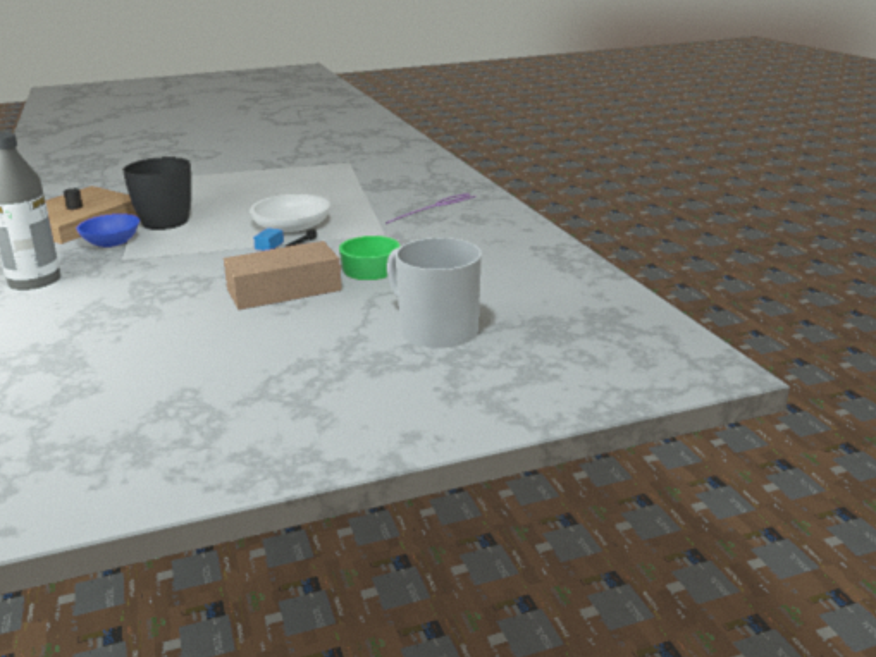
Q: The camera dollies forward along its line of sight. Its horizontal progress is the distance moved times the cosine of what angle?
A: 27°.
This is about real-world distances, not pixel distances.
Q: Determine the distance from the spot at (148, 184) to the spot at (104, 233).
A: 9.7 centimetres.
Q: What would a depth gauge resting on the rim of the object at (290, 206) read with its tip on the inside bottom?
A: 2.5 centimetres.
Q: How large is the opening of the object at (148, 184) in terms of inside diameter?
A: 8.9 centimetres.
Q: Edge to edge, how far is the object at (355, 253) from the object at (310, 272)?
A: 1.5 centimetres.
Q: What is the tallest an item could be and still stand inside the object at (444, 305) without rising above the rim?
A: 8.1 centimetres.
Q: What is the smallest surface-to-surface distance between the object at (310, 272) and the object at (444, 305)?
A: 7.8 centimetres.
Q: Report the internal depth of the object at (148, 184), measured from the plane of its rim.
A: 8.0 centimetres.
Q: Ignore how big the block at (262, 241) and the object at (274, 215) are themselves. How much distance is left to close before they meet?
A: 0.9 centimetres.
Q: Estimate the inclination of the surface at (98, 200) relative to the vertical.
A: 90°.
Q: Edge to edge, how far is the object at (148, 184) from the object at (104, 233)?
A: 1.2 centimetres.
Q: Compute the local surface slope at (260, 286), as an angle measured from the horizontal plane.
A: 90°.
